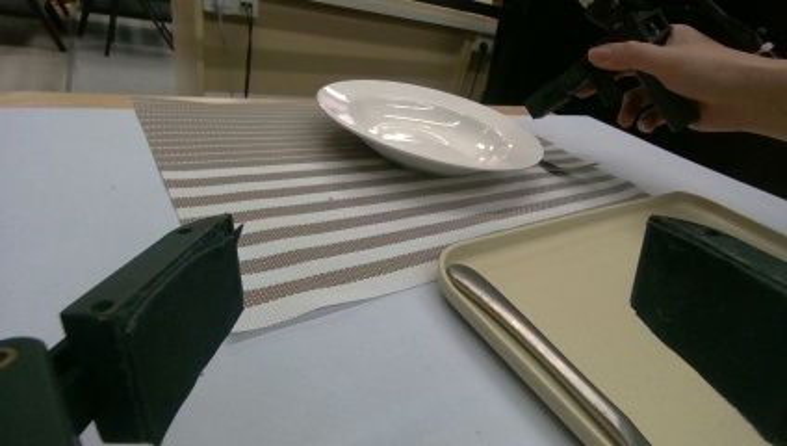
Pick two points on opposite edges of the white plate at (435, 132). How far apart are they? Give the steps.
Physical span ≈ 19.7 cm
Edge pixels: (319, 103), (541, 158)
Apparent span = √((541 − 319)² + (158 − 103)²) = 229 px
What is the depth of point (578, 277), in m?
0.260
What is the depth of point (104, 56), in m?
2.543
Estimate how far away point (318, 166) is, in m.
0.321
